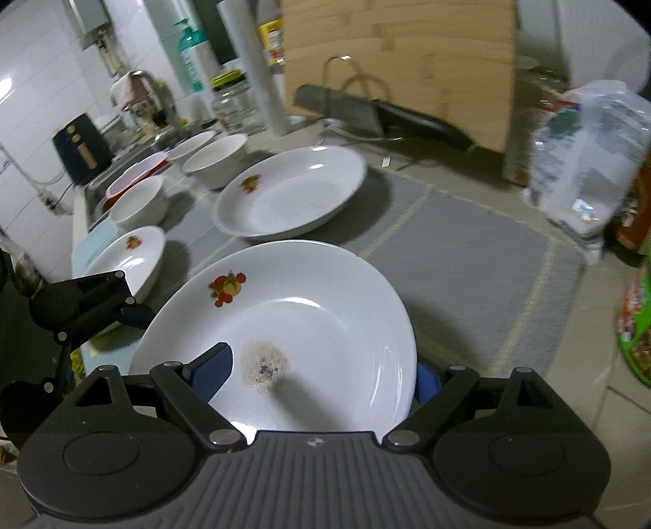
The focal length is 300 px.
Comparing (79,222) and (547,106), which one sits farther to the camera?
(79,222)

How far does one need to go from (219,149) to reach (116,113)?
54.68 inches

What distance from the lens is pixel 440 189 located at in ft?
0.98

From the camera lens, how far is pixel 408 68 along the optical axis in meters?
0.27

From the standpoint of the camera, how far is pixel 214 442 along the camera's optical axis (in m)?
0.05

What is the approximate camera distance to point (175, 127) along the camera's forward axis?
765 mm

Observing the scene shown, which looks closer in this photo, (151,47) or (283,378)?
(283,378)

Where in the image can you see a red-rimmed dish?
(130, 179)

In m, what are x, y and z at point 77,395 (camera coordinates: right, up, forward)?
(-0.068, -0.033, 0.061)

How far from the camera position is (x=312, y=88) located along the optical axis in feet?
1.21

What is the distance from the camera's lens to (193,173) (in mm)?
405

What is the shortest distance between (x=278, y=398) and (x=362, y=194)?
0.804ft

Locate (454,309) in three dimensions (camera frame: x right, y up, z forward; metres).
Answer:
(0.101, -0.023, 0.205)

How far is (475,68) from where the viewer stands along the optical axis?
0.700 ft

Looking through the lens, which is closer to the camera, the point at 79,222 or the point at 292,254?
the point at 292,254

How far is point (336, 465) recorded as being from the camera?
4.9 centimetres

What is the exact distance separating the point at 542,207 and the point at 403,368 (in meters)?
0.24

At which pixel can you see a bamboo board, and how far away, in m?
(399, 69), 0.274 m

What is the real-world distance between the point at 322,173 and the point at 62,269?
7.125 ft
